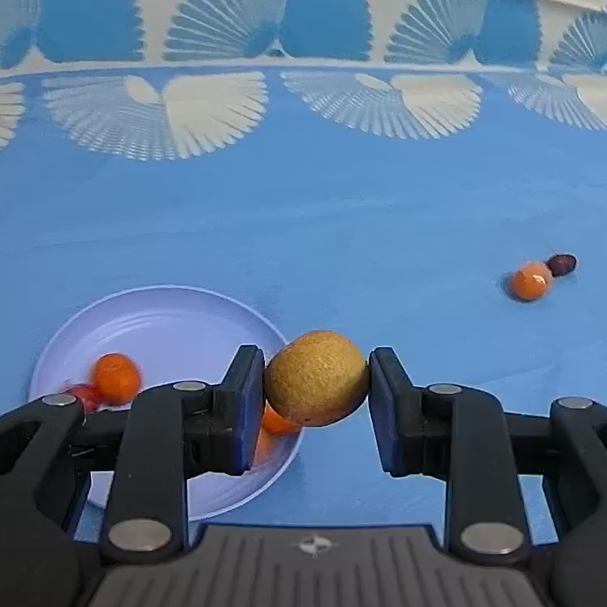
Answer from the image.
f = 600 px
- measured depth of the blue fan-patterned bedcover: 63.3 centimeters.
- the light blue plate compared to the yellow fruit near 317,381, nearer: The yellow fruit.
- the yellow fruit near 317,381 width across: 2.4 centimeters.
